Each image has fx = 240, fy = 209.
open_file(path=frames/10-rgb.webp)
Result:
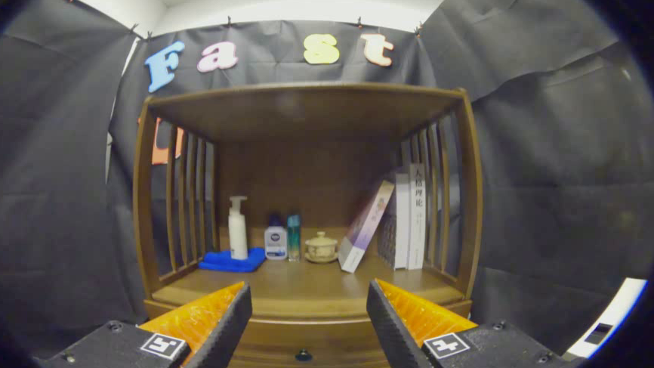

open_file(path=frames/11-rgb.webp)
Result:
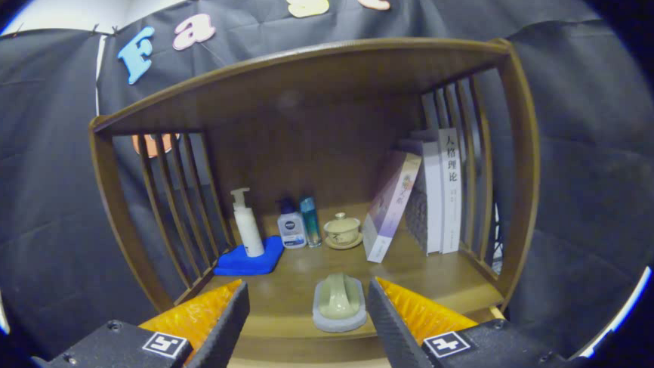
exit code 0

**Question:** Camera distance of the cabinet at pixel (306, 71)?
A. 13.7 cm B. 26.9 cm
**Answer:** B

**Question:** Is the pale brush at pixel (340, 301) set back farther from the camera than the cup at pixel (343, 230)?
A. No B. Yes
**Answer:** A

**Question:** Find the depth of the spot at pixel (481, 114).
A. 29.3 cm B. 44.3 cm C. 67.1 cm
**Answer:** A

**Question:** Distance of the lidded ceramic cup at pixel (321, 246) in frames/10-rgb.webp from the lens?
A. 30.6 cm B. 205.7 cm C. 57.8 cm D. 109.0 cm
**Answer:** C

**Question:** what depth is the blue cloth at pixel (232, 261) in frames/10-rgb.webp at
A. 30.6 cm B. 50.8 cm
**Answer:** B

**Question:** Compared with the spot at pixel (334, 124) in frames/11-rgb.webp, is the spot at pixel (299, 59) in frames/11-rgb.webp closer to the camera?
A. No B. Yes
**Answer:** B

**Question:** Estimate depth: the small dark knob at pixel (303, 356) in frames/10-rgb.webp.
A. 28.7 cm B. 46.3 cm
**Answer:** A

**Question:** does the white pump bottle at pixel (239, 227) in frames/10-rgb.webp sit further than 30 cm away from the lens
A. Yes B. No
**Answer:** A

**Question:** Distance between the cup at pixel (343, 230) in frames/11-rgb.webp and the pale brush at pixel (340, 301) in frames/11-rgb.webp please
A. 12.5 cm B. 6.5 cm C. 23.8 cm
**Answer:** C

